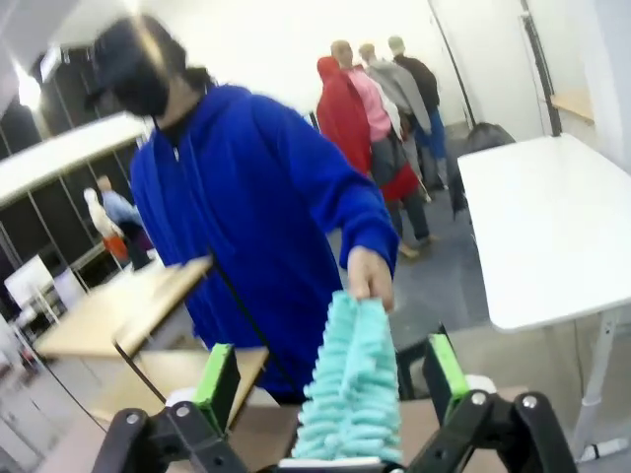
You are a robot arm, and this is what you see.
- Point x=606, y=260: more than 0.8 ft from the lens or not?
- Yes
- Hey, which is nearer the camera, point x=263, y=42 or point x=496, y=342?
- Point x=496, y=342
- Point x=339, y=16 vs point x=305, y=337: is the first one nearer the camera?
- No
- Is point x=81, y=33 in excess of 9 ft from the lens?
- Yes
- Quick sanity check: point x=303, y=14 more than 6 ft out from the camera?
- Yes
